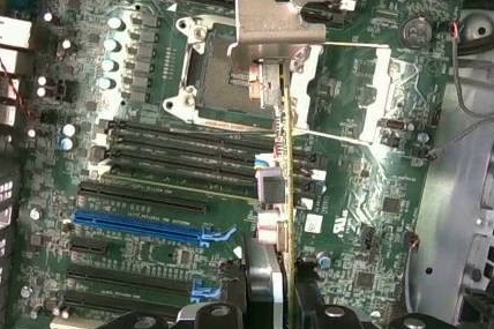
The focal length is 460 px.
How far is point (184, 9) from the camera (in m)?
0.310
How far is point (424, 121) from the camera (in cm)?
32.3
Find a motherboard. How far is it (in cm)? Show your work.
Position in the image: (146, 136)
Edge pixels: (14, 125), (423, 187)
Span in pixels = √((423 - 14)² + (187 - 125)²) = 414 px
True span ≈ 29.2 cm
Distance from the camera = focal length · true span / span in pixels = 460 · 29.2 / 414 = 32.4 cm
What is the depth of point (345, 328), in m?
0.102
